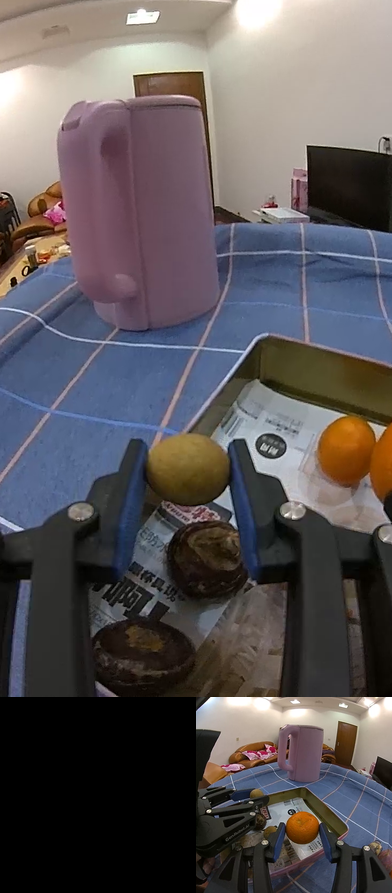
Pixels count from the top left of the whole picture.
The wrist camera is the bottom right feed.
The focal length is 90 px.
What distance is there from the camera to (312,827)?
0.105m

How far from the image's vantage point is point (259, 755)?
2.145 m

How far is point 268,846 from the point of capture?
7.1cm

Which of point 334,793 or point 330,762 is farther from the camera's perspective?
point 330,762

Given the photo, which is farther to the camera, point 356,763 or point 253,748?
point 356,763

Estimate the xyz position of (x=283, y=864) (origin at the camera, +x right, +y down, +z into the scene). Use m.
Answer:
(-0.019, 0.108, 0.115)

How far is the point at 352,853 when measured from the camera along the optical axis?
56 millimetres

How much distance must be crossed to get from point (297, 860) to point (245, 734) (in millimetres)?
3204

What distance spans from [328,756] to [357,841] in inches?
125.91

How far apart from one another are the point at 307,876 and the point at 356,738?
463.8 cm

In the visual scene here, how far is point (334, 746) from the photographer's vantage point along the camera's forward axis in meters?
3.389

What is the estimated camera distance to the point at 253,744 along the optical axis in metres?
2.312

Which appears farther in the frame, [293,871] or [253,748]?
[253,748]

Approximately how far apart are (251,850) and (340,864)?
75 mm

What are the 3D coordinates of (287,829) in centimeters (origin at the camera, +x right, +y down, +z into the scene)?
(-0.9, 4.3, 11.3)

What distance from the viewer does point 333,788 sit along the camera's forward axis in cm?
31.3

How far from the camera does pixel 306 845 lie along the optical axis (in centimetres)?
14.5

